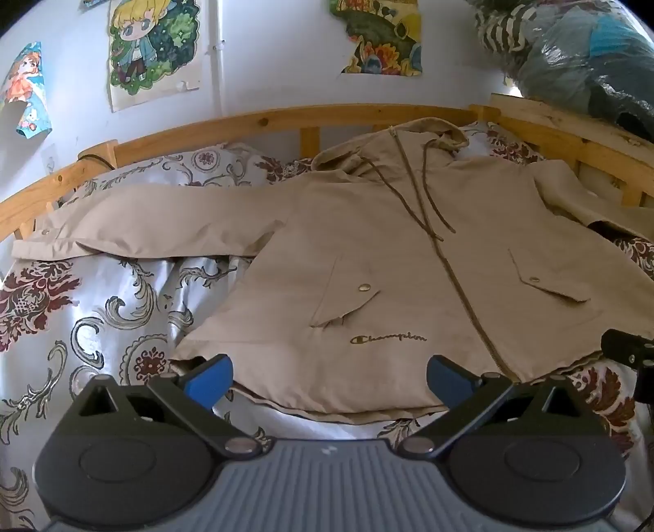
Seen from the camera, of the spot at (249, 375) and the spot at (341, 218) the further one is the spot at (341, 218).
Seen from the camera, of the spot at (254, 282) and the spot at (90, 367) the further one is the spot at (254, 282).
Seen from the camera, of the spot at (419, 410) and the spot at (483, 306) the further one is the spot at (483, 306).
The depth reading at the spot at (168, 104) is 59.5 cm.
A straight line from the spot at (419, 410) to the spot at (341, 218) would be 37.5 cm long.
